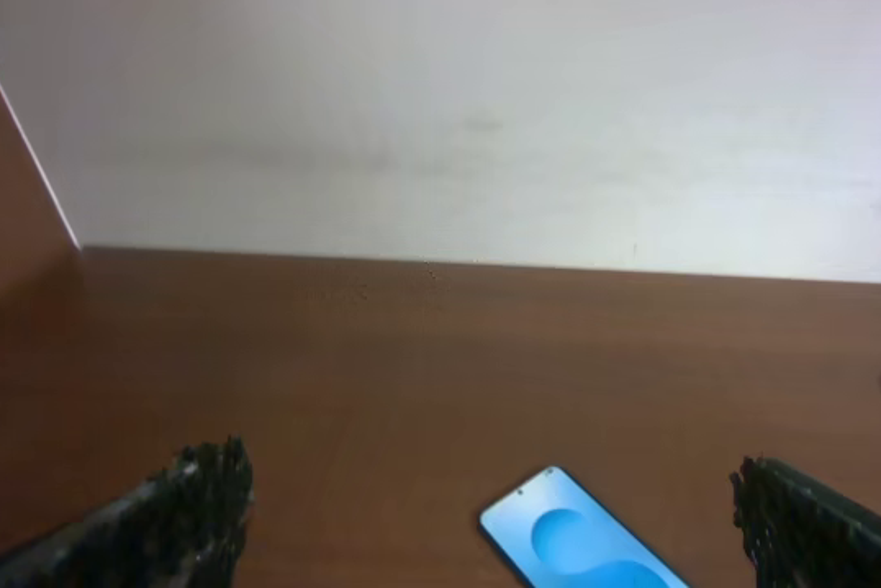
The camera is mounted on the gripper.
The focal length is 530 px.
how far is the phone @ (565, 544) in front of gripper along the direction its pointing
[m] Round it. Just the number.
0.17
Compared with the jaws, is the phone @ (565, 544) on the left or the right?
right
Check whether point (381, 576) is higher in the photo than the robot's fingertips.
no
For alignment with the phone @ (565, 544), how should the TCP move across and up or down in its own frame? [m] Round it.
right: 0.04, down: 0.22
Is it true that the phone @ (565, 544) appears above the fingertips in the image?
no
